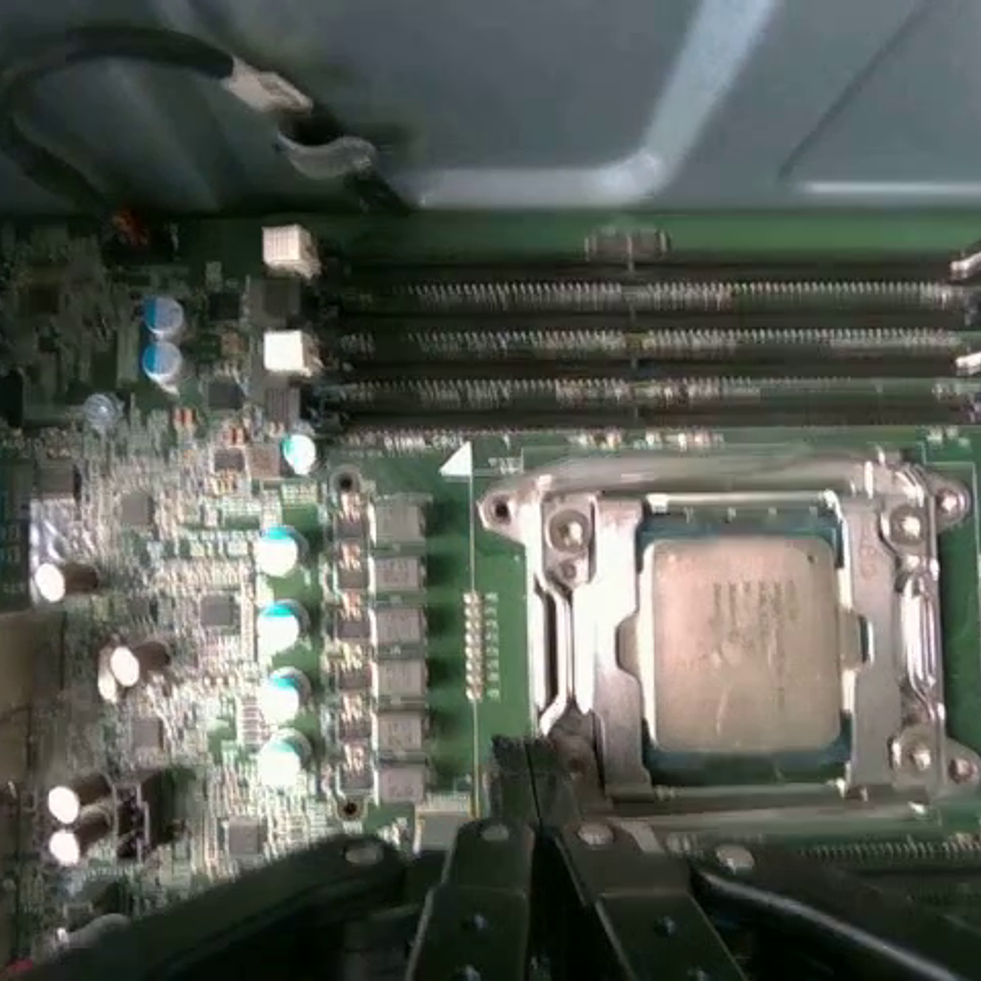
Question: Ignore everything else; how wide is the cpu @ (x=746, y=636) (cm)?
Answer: Somewhere near 4.1 cm.

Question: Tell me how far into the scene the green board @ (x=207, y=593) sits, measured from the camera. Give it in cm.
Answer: Its depth is about 16.8 cm.

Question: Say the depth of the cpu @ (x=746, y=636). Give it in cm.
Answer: 16.3 cm or so.

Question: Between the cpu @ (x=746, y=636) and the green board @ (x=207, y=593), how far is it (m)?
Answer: They're about 0.111 m apart.

